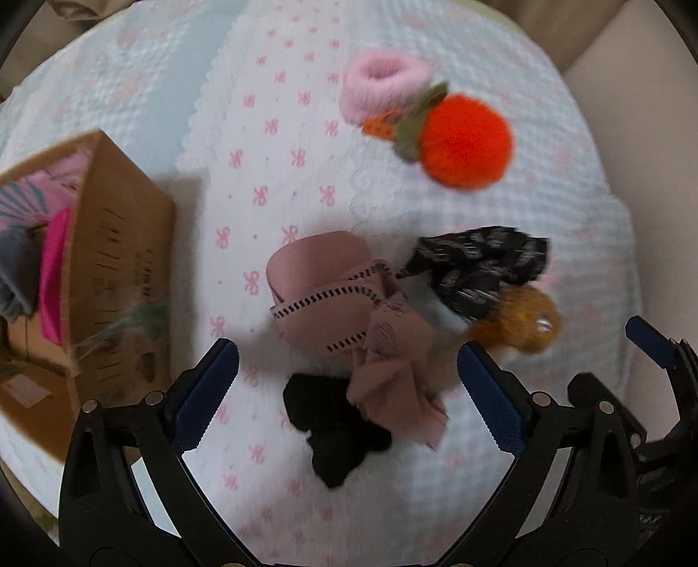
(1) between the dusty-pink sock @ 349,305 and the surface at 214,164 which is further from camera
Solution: surface at 214,164
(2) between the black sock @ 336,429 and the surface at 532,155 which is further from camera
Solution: surface at 532,155
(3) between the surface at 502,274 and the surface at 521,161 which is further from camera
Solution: surface at 521,161
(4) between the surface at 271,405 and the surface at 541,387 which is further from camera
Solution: surface at 541,387
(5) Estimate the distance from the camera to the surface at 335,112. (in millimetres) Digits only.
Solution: 226
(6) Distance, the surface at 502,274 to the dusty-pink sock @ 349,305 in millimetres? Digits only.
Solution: 111
